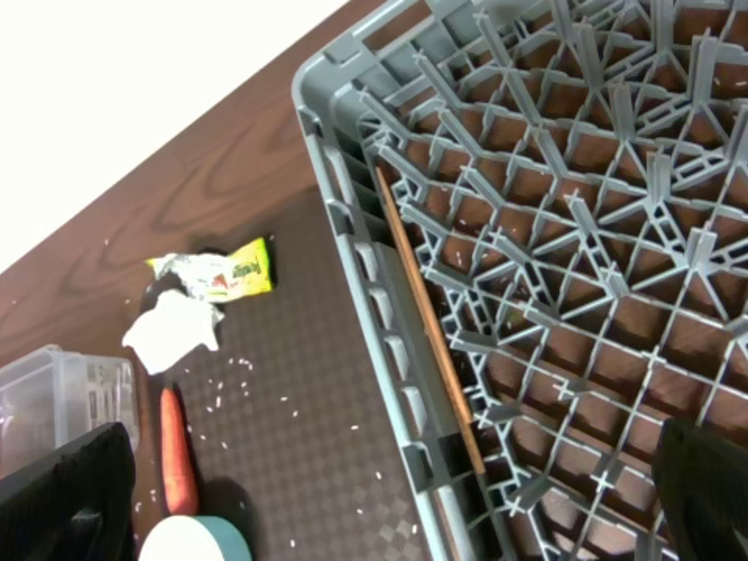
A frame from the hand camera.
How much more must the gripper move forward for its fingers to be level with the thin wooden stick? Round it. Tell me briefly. That'd be 29 cm.
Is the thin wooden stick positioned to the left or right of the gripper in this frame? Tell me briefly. The answer is right.
